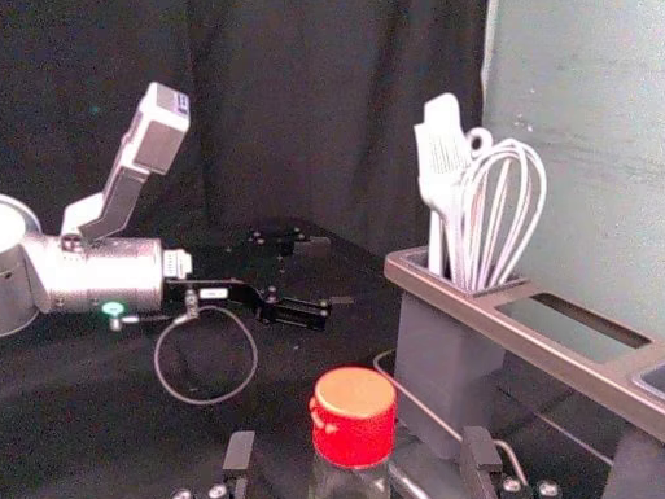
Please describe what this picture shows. The picture shows a robotic arm with a gripper on the left, a container with a lid in the foreground, and a holder containing a whisk and other kitchen utensils on the right, with dark fabric behind them.
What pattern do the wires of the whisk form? The wires form a series of nested, elongated loops.
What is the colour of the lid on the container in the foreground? Red or orange-red.
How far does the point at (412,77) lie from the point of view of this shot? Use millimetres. I'd say 873 mm.
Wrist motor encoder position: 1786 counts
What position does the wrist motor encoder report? The wrist motor encoder reports a position of 1786 counts.
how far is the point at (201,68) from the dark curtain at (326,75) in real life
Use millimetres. I'd say 199 mm.
